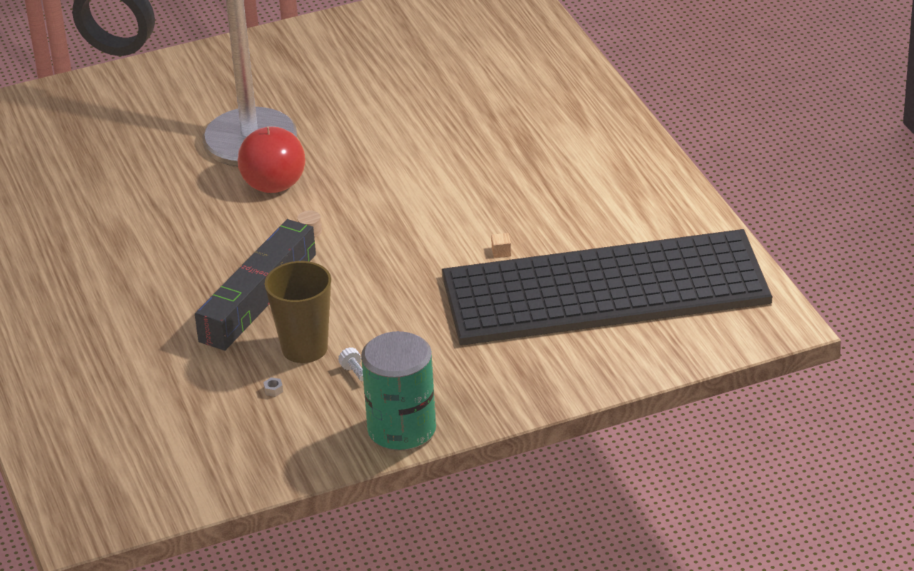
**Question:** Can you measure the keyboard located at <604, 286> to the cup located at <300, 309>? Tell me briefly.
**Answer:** Close to 0.36 meters.

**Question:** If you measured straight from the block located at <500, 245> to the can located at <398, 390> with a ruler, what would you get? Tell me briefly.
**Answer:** About 0.36 meters.

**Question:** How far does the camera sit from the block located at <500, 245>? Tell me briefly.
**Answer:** 2.97 meters, roughly.

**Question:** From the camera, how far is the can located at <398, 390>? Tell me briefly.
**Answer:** Around 2.66 meters.

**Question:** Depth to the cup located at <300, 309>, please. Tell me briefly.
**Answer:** About 2.78 meters.

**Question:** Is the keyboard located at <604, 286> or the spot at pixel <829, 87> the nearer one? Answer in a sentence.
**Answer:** The keyboard located at <604, 286> is in front.

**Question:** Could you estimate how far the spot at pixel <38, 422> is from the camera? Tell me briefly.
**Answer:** Around 2.78 meters.

